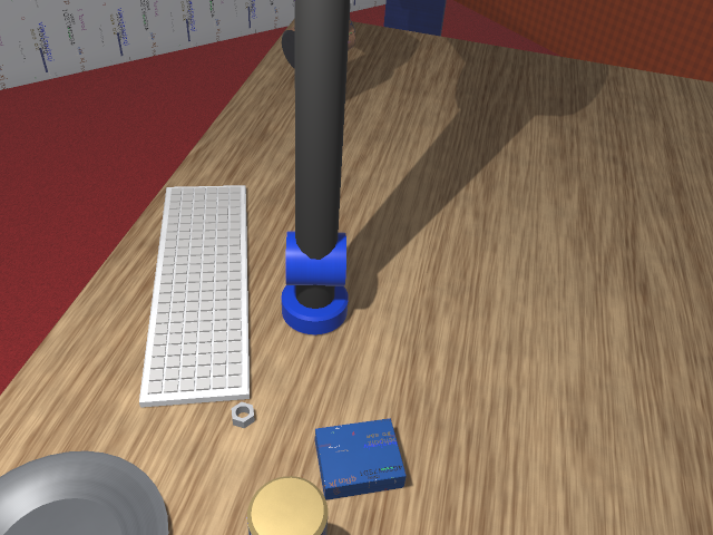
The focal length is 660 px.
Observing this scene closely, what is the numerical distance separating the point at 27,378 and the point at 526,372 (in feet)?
2.097

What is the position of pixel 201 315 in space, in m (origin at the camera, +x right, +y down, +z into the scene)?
(-0.210, 0.066, 0.900)

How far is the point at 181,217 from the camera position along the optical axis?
1049 mm

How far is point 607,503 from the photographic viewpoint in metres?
0.749

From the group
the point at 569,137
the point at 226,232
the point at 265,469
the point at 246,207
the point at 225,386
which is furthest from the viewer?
the point at 569,137

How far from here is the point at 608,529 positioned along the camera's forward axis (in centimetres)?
72.5

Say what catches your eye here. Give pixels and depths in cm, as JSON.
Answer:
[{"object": "nut", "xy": [241, 409], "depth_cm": 80.6}, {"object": "box", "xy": [359, 458], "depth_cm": 74.3}, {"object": "keyboard", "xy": [199, 300], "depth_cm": 92.5}]

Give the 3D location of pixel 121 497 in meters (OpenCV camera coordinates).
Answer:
(-0.251, 0.246, 0.713)

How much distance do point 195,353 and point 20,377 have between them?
0.695 ft

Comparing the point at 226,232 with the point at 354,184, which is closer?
the point at 226,232

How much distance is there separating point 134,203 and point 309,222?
173.2cm

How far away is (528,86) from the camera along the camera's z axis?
4.909ft

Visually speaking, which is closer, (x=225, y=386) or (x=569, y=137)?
(x=225, y=386)

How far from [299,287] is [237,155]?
0.429 metres

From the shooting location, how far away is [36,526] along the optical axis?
0.692 meters

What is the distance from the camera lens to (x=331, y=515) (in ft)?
2.366

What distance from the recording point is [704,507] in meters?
0.751

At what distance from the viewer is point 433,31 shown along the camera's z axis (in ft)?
8.793
